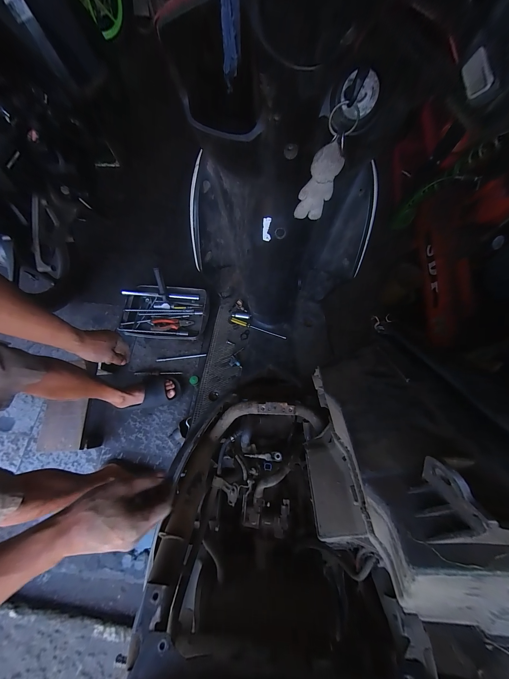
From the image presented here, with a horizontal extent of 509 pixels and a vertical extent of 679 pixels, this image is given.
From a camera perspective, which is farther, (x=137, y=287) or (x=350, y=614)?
(x=137, y=287)

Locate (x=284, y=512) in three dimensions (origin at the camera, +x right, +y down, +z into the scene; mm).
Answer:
(51, 295, 401)

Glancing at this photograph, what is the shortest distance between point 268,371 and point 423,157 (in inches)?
50.59

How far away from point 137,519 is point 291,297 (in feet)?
1.85

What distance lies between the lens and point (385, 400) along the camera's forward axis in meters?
0.27

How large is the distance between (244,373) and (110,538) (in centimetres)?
46.9

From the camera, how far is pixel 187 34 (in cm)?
29.1

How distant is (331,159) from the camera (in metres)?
0.31

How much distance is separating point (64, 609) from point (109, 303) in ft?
3.56

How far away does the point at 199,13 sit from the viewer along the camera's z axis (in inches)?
10.05

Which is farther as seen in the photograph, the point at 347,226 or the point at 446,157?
the point at 446,157

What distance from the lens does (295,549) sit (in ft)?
1.34

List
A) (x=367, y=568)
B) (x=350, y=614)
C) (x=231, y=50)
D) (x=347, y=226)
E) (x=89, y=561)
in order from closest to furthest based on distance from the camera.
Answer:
(x=231, y=50), (x=367, y=568), (x=350, y=614), (x=347, y=226), (x=89, y=561)

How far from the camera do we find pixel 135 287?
105.8cm

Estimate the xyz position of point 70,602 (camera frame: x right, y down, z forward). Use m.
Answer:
(-0.610, 0.871, 0.778)

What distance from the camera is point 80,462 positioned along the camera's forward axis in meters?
0.87

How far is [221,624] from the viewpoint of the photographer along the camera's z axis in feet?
1.09

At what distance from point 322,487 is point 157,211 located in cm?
130.9

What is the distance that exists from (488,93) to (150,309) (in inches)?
42.17

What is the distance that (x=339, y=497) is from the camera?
343 mm

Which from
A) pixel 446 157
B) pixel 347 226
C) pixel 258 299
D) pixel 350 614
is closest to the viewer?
pixel 350 614

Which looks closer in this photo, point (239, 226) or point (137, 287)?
point (239, 226)

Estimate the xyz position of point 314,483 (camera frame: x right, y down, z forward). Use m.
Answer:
(0.095, 0.229, 0.373)
